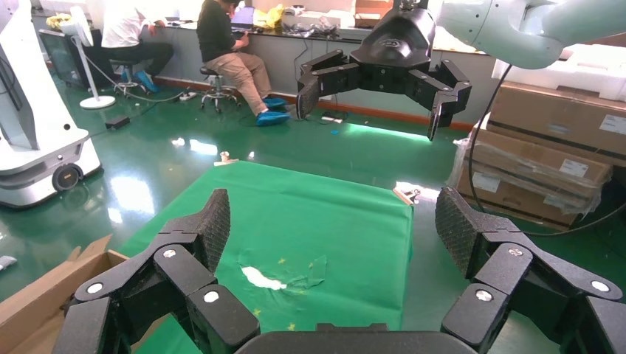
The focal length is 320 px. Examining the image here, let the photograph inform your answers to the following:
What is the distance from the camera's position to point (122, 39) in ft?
11.035

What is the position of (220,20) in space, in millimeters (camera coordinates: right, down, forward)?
(-808, -1387, 2754)

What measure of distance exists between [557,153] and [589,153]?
0.136 m

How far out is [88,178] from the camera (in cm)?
227.5

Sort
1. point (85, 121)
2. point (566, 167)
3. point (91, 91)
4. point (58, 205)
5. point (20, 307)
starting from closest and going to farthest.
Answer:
point (20, 307)
point (566, 167)
point (58, 205)
point (85, 121)
point (91, 91)

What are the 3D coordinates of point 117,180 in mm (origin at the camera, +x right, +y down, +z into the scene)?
(-1402, -4, 2270)

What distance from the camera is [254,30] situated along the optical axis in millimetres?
3175

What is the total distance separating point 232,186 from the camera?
0.882 meters

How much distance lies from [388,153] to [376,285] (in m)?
2.263

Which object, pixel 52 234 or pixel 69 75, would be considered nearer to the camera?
pixel 52 234

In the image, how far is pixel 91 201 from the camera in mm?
2052

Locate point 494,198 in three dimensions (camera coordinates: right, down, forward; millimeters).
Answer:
(1123, 107, 1983)

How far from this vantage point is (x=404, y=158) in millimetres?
2707

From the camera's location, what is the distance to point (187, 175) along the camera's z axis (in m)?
2.360

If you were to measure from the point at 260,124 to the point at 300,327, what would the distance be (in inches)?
107.80

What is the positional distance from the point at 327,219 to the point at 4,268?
5.853 feet

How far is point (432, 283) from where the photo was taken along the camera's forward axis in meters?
1.588

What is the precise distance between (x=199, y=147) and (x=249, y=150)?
433 millimetres

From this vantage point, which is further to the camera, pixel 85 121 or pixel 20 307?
pixel 85 121

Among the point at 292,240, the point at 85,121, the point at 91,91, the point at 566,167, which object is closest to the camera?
the point at 292,240

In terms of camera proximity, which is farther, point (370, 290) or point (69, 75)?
point (69, 75)

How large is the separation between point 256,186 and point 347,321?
0.459 metres

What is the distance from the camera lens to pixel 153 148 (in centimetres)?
268.3
